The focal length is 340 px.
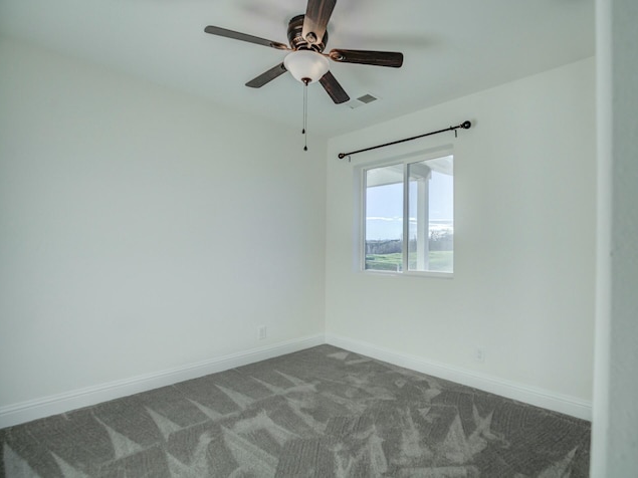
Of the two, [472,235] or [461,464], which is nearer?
[461,464]

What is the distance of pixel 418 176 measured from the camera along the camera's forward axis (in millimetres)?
3523

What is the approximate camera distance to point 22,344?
7.41ft

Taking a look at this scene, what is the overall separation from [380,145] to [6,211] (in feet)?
10.4

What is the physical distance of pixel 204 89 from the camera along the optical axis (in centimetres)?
294

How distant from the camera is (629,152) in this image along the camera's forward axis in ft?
1.08

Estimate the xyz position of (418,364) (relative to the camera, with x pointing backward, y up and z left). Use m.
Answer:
(-3.24, -1.19, -0.95)

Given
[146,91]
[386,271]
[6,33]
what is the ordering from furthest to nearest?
1. [386,271]
2. [146,91]
3. [6,33]

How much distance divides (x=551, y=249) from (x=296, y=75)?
220cm

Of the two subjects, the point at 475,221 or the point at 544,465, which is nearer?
the point at 544,465

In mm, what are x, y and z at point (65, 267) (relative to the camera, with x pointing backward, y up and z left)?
(-2423, -205, 1809)

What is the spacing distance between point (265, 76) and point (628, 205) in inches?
90.3

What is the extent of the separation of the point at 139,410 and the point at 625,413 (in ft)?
9.35

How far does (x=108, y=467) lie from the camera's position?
1821mm

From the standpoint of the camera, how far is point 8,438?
81.2 inches

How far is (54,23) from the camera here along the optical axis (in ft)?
6.88

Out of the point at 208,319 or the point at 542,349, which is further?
the point at 208,319

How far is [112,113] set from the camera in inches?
104

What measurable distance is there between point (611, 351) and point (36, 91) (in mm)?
3192

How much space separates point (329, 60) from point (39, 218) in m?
2.23

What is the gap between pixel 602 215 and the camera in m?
0.35

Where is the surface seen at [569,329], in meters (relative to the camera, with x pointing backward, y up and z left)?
(-2.45, -0.65, -1.80)

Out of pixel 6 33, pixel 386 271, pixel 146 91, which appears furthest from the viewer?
pixel 386 271
